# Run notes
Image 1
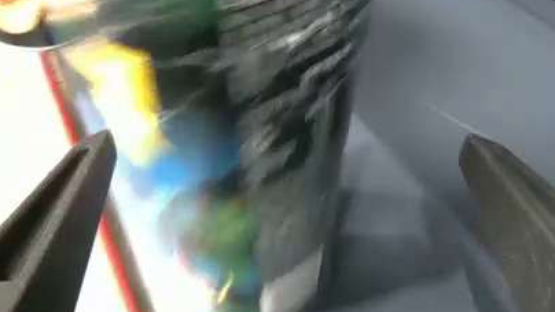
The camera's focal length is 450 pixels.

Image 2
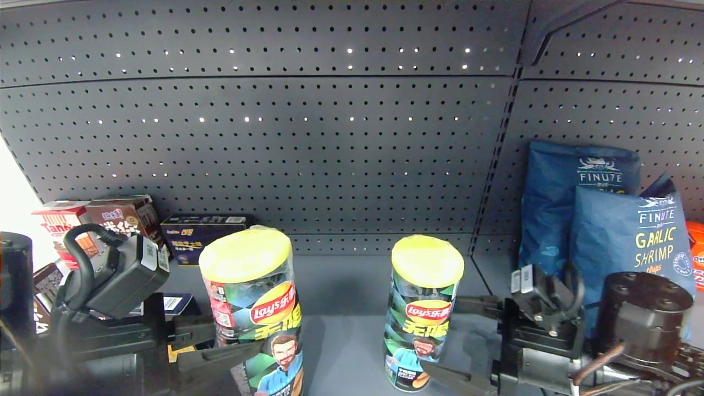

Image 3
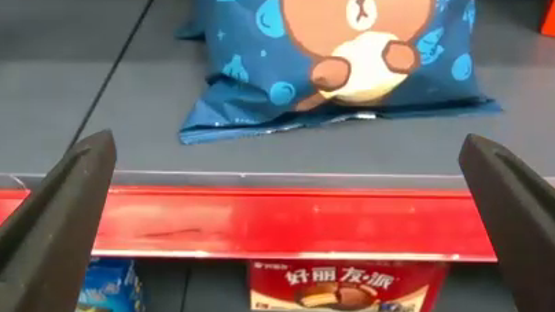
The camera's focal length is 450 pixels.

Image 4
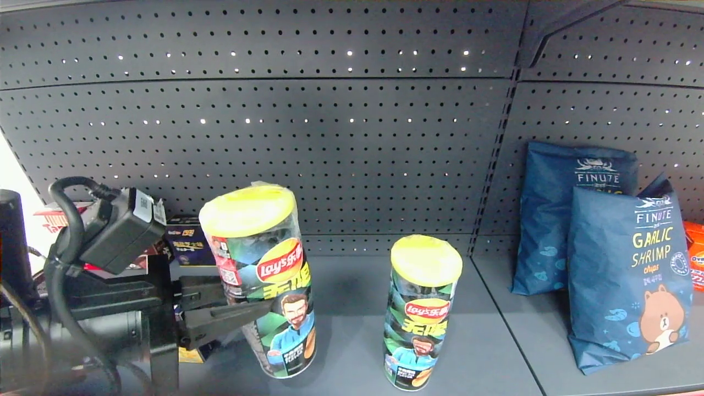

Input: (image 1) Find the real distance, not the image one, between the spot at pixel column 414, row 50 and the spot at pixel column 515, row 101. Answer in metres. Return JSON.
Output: {"result_m": 0.069}
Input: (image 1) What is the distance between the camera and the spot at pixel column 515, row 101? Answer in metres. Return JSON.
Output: {"result_m": 0.265}
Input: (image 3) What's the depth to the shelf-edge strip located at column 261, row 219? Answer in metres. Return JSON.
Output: {"result_m": 0.252}
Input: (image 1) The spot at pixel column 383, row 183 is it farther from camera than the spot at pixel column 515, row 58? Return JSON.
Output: {"result": false}
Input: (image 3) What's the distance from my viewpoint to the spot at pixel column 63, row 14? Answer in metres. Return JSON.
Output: {"result_m": 0.419}
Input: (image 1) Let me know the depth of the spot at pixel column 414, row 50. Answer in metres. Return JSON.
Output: {"result_m": 0.298}
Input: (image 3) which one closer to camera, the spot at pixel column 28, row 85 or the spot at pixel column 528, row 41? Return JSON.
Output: {"result": "spot at pixel column 28, row 85"}
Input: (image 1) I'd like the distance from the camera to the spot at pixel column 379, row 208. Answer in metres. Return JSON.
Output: {"result_m": 0.218}
